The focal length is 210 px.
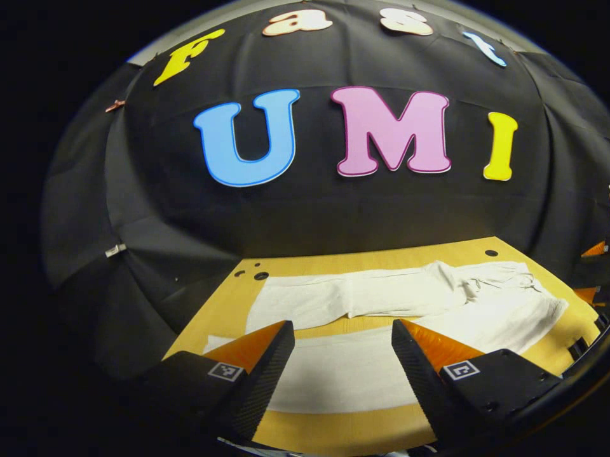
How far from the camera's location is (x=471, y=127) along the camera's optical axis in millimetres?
402

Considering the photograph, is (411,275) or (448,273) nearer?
(448,273)

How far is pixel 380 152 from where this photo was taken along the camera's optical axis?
0.500 meters

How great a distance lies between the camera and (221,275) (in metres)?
0.807

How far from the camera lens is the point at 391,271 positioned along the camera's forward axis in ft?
1.879

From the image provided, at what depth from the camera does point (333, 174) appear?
560 millimetres

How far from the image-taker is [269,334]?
0.415ft

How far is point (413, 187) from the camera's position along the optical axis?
54.8cm

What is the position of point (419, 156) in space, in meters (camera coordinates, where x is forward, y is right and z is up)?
(0.487, 0.322, 0.244)

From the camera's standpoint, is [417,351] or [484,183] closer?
[417,351]

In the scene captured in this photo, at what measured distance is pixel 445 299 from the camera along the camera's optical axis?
379mm

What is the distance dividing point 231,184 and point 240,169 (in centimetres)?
6.1

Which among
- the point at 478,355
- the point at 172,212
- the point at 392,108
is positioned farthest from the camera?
the point at 172,212

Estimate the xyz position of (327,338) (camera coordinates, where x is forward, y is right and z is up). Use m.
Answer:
(0.367, 0.037, -0.262)

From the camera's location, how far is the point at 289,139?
514mm

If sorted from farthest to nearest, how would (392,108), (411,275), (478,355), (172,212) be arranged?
(172,212), (411,275), (392,108), (478,355)

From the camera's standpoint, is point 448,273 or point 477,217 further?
point 477,217

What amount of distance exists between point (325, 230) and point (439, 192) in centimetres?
41.1

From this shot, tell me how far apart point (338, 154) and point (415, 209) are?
1.055ft

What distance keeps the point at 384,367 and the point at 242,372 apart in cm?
32.0

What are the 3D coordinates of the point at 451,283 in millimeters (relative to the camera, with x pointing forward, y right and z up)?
(424, 387, -171)

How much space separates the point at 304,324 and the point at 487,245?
774mm

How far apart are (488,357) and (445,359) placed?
25mm
